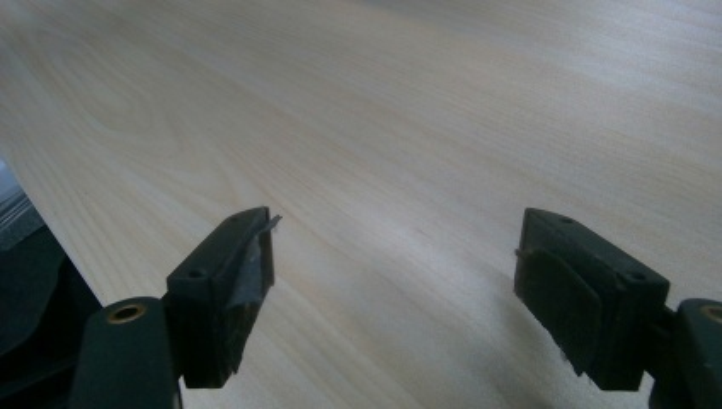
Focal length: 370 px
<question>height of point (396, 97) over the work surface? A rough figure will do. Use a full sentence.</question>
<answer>Point (396, 97) is 0 cm above the work surface.</answer>
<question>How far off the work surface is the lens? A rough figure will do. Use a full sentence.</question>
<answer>The camera is 13 cm above the work surface.</answer>
